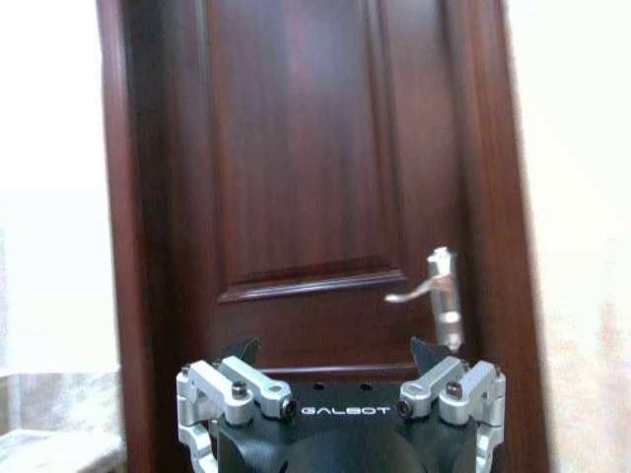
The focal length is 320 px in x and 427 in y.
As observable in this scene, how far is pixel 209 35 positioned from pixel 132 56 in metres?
0.186

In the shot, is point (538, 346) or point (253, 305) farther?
point (253, 305)

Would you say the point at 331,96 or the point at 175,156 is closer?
the point at 331,96

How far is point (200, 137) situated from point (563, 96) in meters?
0.694

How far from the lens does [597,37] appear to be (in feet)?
1.464

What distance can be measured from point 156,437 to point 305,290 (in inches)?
16.29

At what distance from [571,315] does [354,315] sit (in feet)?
1.117

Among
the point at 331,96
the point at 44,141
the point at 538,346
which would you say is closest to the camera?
the point at 538,346

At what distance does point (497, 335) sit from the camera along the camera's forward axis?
1.525ft

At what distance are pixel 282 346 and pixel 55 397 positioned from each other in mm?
507

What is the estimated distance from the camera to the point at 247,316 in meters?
0.706

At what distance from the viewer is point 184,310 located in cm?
75.9

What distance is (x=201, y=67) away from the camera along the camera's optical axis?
75.4cm

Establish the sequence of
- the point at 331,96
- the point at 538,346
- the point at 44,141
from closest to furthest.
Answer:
the point at 538,346 → the point at 331,96 → the point at 44,141

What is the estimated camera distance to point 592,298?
0.443 metres

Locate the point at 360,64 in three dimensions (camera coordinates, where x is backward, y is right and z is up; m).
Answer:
(-0.638, 0.075, 0.260)

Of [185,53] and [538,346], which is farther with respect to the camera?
[185,53]

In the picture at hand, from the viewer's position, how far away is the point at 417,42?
605 millimetres

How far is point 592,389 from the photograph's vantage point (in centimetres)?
44.2

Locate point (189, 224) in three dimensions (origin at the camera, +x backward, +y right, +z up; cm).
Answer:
(-76.0, -31.4, 2.8)

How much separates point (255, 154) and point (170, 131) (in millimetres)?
247

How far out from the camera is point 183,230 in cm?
76.5

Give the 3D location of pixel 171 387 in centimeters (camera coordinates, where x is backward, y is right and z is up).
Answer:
(-74.1, -35.1, -25.8)
